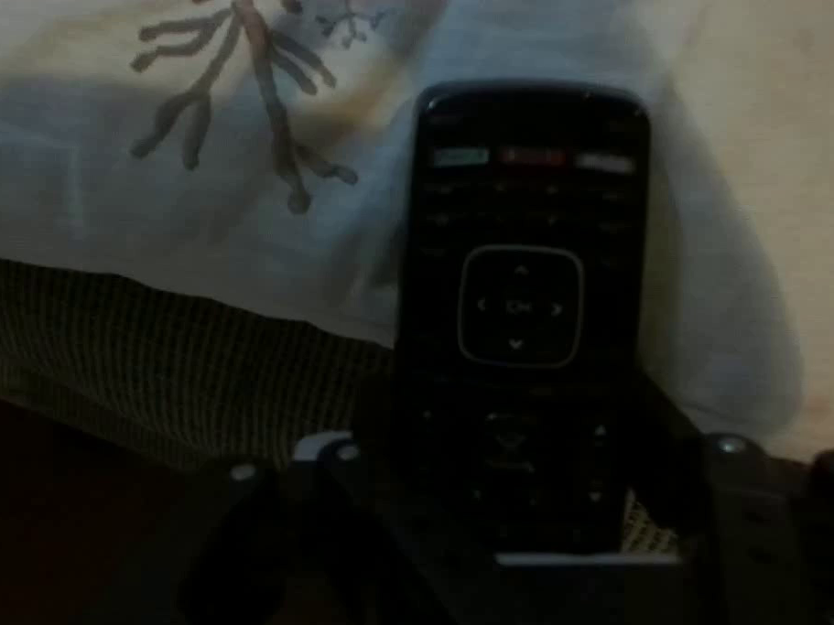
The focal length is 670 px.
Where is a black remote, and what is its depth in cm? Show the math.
Position in the image: (524, 257)
Edge pixels: (400, 308), (638, 324)
Span in the image = √((638 - 400)² + (324 - 308)²) = 239 px
Real span ≈ 5.2 cm
Depth = focal length · real span / span in the image = 670 · 5.2 / 239 = 14.6 cm
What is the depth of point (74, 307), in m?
0.275
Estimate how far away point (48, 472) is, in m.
0.478
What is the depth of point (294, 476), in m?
0.124
